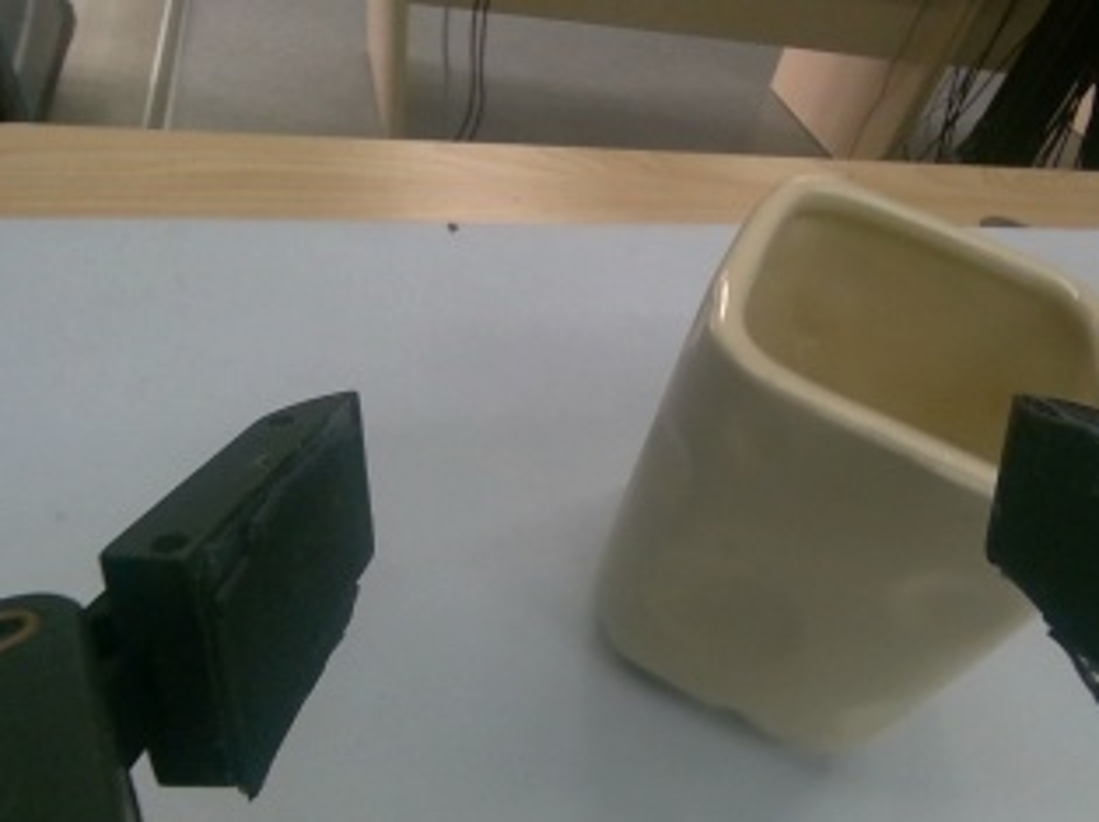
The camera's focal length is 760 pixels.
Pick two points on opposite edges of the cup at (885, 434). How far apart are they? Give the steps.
Real size ≈ 12.5 cm
Endpoints: (746, 713), (984, 238)
Size in the image = √((984 − 746)² + (713 − 238)²) = 531 px
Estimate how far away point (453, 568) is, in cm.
21.1
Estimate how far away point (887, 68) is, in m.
1.79
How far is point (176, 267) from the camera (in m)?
0.27
